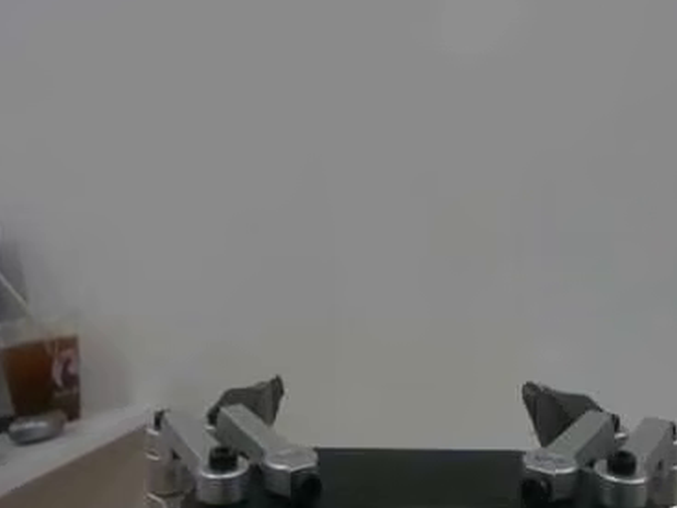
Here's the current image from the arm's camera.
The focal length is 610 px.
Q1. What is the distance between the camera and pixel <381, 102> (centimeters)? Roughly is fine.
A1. 69 cm.

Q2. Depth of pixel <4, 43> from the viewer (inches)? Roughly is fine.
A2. 32 in.

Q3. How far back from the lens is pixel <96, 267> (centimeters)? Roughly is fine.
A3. 77 cm.

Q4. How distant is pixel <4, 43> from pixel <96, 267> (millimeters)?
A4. 319 mm.

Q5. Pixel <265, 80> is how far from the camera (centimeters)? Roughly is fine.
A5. 72 cm.

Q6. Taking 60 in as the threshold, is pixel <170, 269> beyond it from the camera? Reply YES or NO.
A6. NO.

